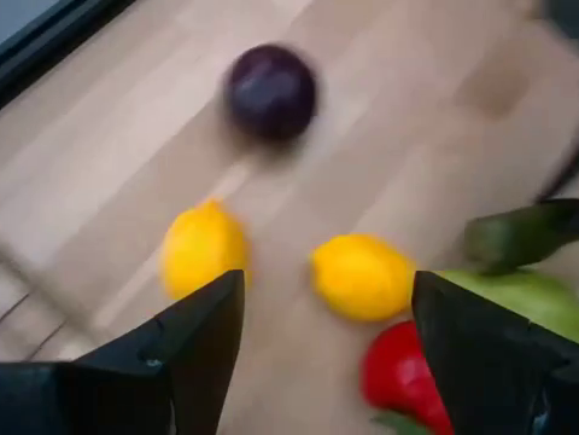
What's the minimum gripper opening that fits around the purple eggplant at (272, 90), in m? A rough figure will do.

roughly 0.06 meters

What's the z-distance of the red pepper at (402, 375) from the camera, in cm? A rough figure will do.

The camera is 21 centimeters from the red pepper at (402, 375).

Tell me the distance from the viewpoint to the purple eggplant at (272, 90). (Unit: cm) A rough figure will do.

Depth: 24 centimeters.

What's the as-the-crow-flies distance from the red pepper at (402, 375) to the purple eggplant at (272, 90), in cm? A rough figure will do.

Best guess: 18 centimeters.

